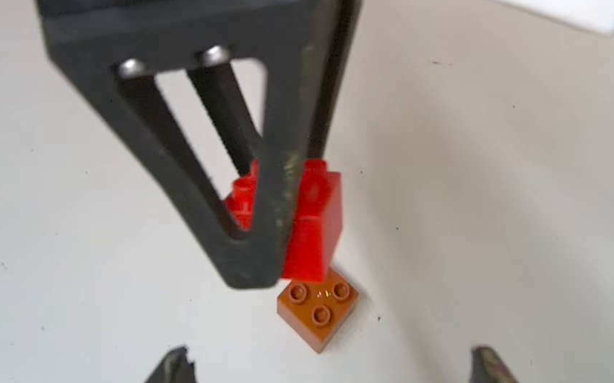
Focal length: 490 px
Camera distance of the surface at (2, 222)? 29.7 centimeters
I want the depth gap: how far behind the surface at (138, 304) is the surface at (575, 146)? 7.9 centimeters
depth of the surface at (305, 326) 26.4 centimeters
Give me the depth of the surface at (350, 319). 28.0 centimeters
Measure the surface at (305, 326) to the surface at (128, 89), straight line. 17.0 centimeters
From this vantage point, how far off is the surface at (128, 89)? 12.5 centimeters
